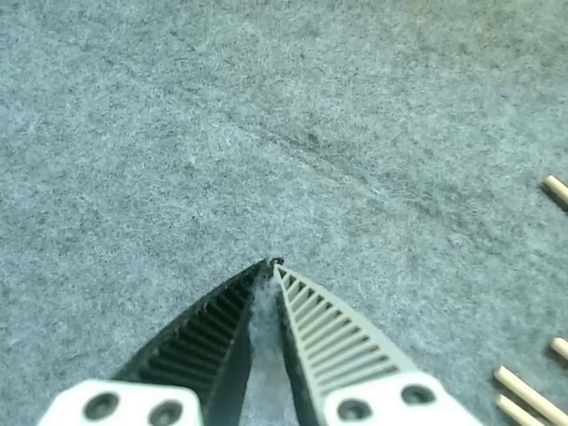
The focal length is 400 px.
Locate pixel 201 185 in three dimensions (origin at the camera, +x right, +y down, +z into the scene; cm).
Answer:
(-3.9, -1.3, 19.3)

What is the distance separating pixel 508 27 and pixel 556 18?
0.090 feet

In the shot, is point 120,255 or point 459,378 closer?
point 459,378

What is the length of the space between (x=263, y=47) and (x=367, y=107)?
6.6 cm

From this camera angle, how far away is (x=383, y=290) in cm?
17.2

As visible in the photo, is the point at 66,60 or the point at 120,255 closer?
the point at 120,255

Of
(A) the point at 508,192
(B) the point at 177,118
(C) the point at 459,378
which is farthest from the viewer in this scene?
(B) the point at 177,118

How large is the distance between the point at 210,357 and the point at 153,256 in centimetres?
10.2

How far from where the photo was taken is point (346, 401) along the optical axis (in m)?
0.07

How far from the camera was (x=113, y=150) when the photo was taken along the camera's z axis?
201 millimetres

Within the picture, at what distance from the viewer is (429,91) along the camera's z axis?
7.88 inches

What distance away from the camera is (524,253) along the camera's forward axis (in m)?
0.17

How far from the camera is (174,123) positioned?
204 millimetres

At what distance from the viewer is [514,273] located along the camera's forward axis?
0.17m

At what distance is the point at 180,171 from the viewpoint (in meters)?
0.20

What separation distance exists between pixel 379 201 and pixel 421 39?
0.09 m

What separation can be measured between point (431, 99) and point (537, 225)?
0.249 ft

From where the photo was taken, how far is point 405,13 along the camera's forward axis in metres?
0.22

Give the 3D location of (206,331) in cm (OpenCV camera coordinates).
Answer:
(-1.9, 2.9, 9.9)

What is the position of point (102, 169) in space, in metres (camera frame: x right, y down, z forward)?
(-0.089, -0.022, 0.198)

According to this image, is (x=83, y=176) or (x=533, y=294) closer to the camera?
(x=533, y=294)

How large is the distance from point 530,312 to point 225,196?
141 millimetres

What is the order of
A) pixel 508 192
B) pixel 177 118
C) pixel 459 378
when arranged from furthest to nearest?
pixel 177 118
pixel 508 192
pixel 459 378
